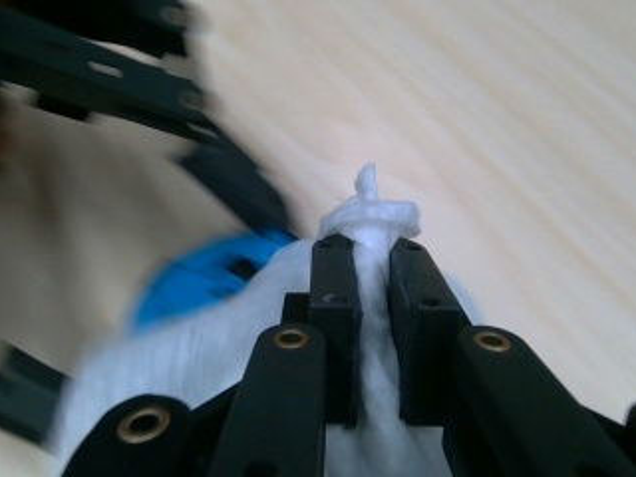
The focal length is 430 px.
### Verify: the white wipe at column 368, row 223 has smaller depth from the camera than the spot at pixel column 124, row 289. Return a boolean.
true

